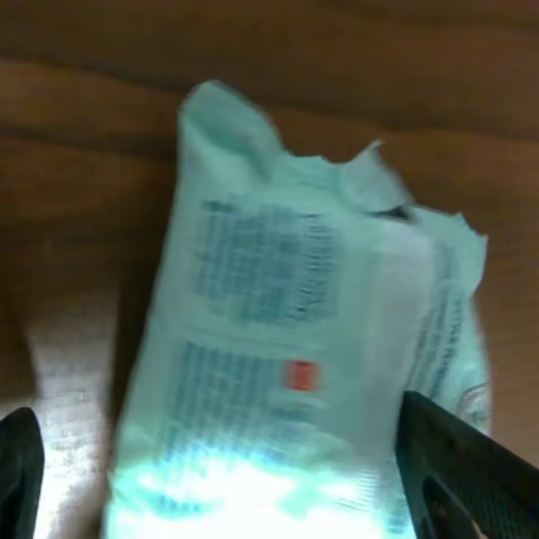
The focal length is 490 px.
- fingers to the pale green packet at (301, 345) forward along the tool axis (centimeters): 0.9
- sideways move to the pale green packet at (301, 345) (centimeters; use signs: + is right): +1.9
